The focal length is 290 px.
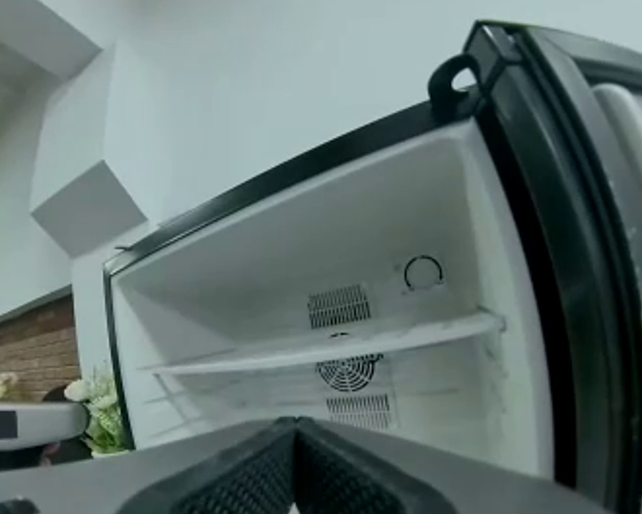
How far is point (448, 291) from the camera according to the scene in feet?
1.068

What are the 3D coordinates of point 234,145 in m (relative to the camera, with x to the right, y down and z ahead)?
(-0.215, -0.287, 0.705)

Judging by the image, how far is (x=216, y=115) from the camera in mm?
738

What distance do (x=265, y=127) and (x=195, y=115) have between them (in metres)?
0.245

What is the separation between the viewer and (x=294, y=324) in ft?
1.331

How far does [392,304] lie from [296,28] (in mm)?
824

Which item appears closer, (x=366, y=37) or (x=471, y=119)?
(x=471, y=119)

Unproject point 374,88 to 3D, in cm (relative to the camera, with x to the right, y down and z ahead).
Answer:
(12.9, -39.2, 64.1)

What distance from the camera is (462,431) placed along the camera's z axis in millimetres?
299

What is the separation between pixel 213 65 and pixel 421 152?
904 mm

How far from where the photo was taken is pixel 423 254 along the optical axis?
34.1cm

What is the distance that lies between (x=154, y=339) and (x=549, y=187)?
1.219 feet

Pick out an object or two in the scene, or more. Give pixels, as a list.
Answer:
- shelf [331,349]

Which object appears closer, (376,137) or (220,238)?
(376,137)

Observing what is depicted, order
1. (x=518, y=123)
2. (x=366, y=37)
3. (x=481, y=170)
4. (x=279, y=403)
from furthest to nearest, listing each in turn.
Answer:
(x=366, y=37)
(x=279, y=403)
(x=481, y=170)
(x=518, y=123)

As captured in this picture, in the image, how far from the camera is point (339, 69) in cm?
67.2

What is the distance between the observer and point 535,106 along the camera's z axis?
0.096 meters

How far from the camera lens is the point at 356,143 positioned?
0.172m
